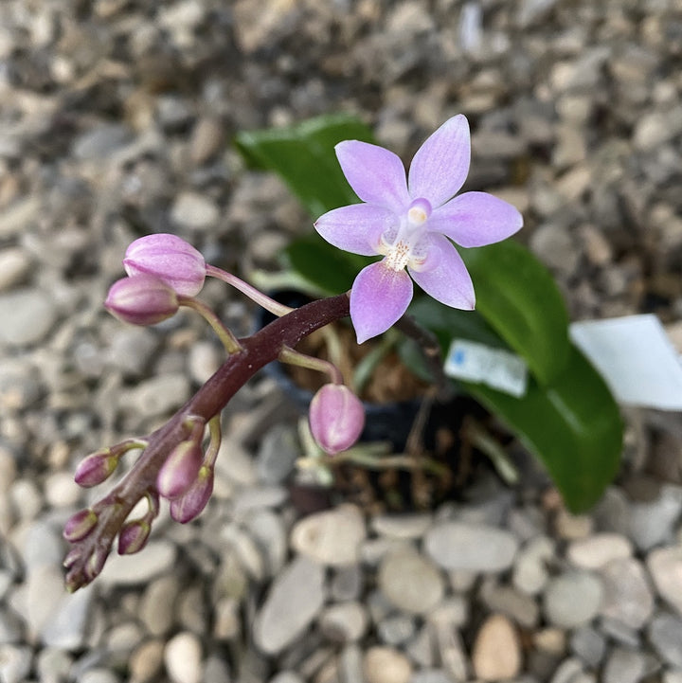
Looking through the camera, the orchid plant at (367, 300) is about 0.152 m away.
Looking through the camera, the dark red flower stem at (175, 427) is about 0.150 m away.
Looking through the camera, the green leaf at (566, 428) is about 0.232 m away.
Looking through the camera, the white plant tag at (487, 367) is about 0.230 m away.
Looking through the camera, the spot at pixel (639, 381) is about 0.236 m away.
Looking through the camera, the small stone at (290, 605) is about 0.256 m away.
